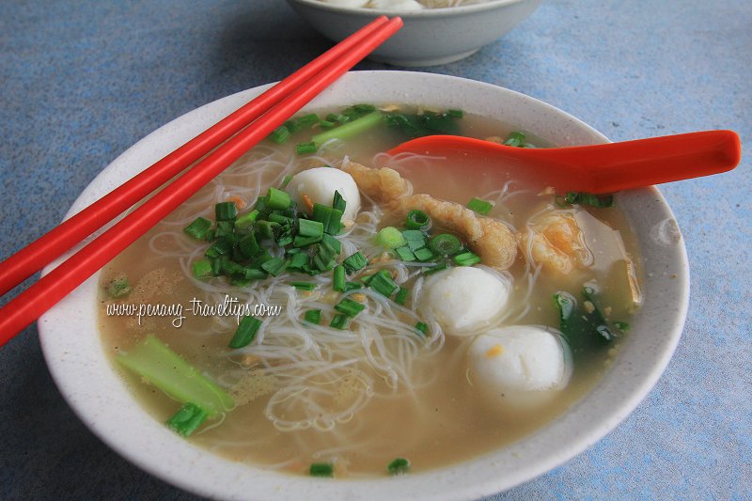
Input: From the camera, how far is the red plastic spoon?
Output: 30.7 centimetres
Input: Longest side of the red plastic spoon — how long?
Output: 12.3 centimetres
